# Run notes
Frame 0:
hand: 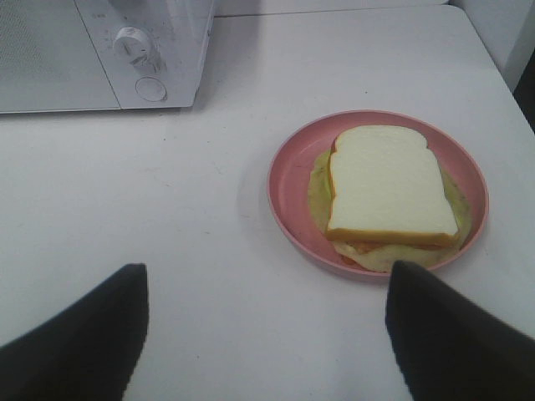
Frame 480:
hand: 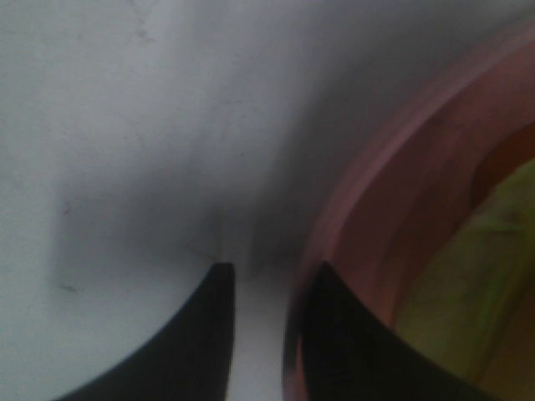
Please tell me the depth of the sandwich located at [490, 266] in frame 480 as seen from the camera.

119 millimetres

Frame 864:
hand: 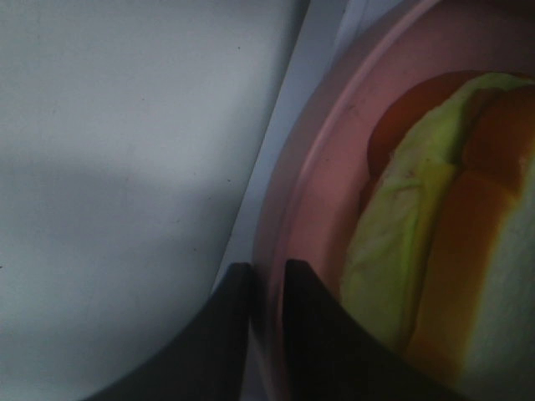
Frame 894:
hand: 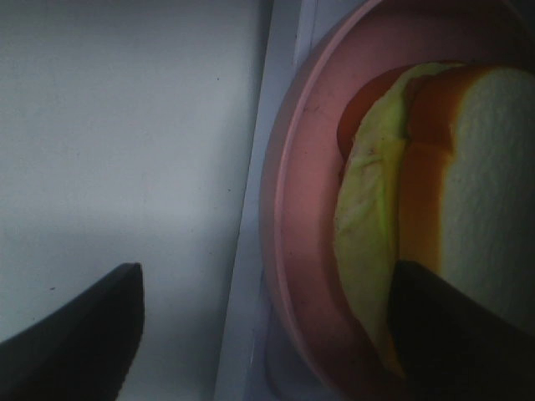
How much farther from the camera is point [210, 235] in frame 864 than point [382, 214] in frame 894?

29 millimetres

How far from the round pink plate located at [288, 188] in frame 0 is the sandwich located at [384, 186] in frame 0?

103 millimetres

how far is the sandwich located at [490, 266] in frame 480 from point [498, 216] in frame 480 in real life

14 millimetres

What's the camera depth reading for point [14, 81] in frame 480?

112 millimetres

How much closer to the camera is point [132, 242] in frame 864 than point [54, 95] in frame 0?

330 millimetres

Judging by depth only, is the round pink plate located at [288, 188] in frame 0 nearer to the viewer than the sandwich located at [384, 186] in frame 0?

no

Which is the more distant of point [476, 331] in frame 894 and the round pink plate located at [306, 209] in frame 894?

the round pink plate located at [306, 209] in frame 894

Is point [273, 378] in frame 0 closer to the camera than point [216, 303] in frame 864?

no

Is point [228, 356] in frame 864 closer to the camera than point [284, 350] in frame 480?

yes

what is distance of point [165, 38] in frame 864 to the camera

173 millimetres

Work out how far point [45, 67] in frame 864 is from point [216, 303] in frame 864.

118 millimetres

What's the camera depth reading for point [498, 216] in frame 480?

119 millimetres

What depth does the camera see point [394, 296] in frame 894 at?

119 millimetres

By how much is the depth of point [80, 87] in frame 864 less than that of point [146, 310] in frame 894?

51 millimetres

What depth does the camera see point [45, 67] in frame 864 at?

155 millimetres

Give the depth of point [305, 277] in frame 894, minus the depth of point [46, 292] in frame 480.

52 millimetres

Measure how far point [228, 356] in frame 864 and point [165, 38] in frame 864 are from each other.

140 millimetres

